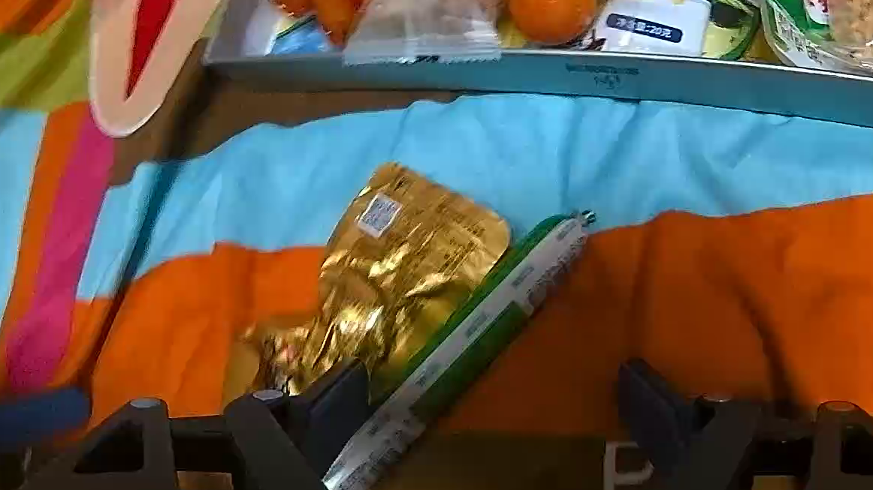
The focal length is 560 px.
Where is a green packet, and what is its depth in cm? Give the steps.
Pixel: (492, 318)
Endpoints: (436, 332), (481, 372)
Size in pixels = √((481 - 436)² + (372 - 332)²) = 60 px
Actual size ≈ 1.8 cm
Distance from the camera = focal length × actual size / size in pixels = 560 × 1.8 / 60 = 16.8 cm
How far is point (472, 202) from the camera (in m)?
0.188
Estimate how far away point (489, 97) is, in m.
0.213
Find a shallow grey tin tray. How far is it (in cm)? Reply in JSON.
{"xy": [233, 37], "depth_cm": 24.1}
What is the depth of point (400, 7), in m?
0.183
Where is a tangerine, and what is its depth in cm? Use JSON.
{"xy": [551, 0], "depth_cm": 18.0}
